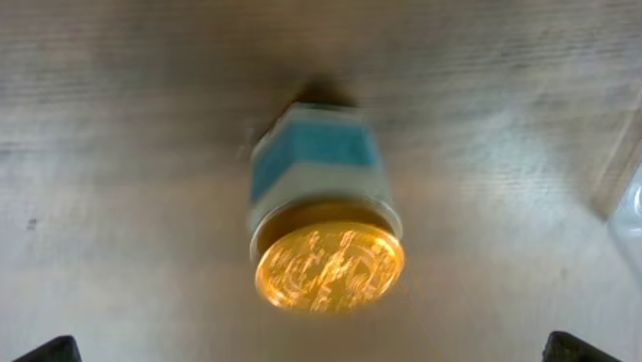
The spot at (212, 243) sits 191 mm from the camera.
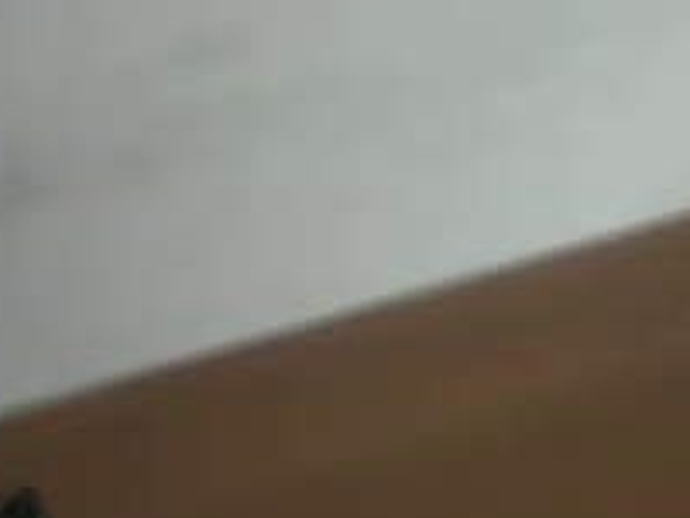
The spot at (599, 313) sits 587 mm from the camera.
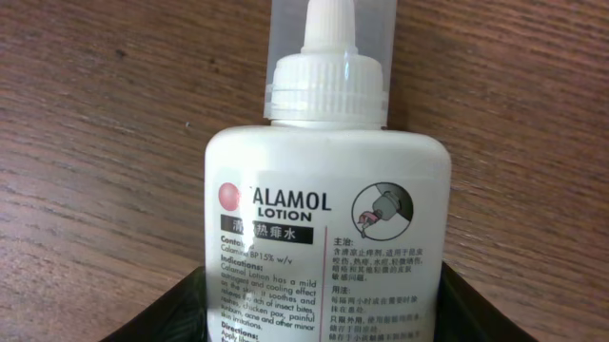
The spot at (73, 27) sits 96 mm from the camera.
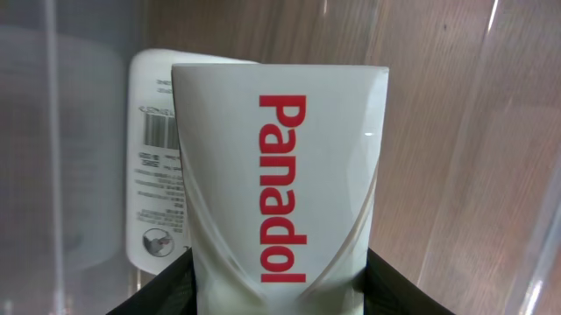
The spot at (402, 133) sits 167 mm from the camera.
